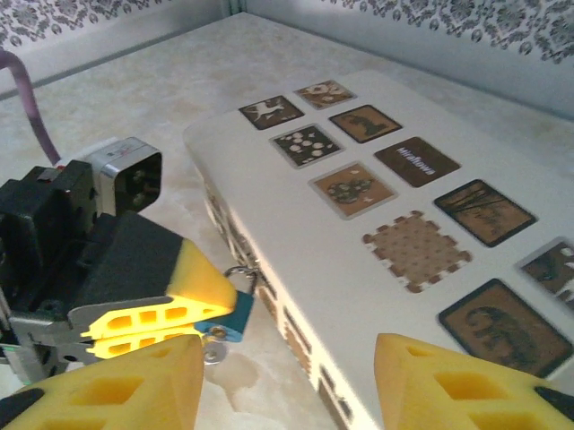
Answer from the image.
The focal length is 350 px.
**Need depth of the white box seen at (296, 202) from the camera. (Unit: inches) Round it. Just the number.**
8

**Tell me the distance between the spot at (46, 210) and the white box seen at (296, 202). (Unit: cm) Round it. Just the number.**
12

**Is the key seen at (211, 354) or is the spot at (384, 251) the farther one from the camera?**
key seen at (211, 354)

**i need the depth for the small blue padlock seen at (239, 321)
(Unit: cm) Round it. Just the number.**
17

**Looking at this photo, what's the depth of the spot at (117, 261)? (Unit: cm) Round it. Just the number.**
15

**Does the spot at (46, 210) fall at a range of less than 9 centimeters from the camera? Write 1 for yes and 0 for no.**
0

